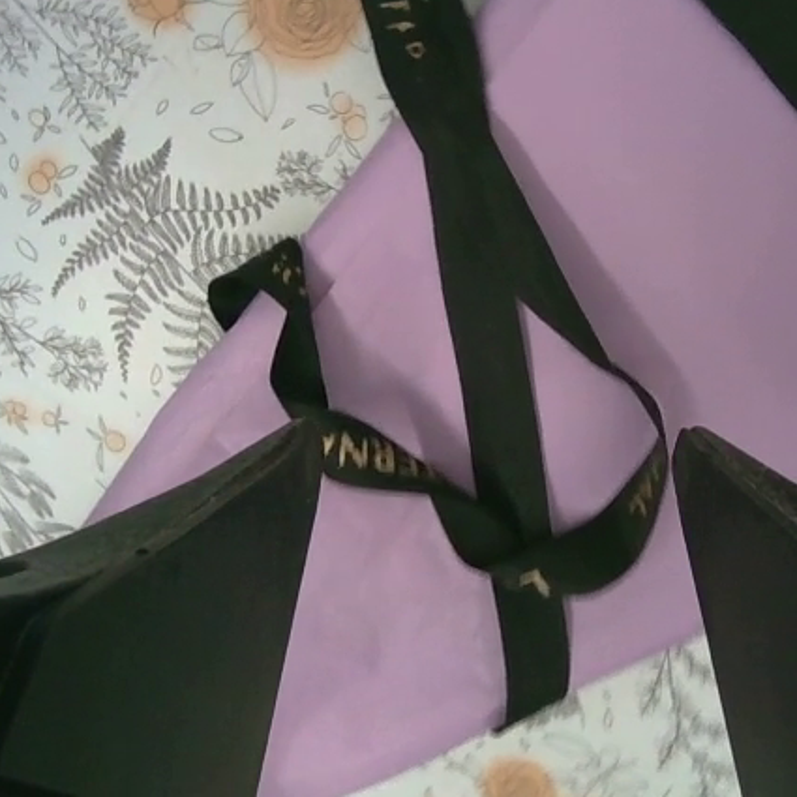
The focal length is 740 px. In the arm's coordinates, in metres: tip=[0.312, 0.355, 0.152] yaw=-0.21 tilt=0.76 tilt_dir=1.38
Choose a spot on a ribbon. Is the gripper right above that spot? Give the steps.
Ribbon: pixel (466, 272)
Where the gripper would land: (505, 365)
Error right in the picture ~ -0.013 m
Error up in the picture ~ 0.031 m
Picture right, in the arm's axes = (cos(yaw), sin(yaw)) = (cos(-0.21), sin(-0.21)) = (0.978, -0.208)
Picture up, in the arm's axes = (-sin(yaw), cos(yaw)) = (0.208, 0.978)
Move = error right * picture right + error up * picture up = -0.013 * (0.978, -0.208) + 0.031 * (0.208, 0.978) = (-0.006, 0.033) m
New position = tip + move = (0.312, 0.355) + (-0.006, 0.033) = (0.306, 0.388) m
Length of the move = sqrt((-0.006)**2 + 0.033**2) = 0.034 m
Lined up (within 0.02 m)? 0.034 >= 0.02, so no
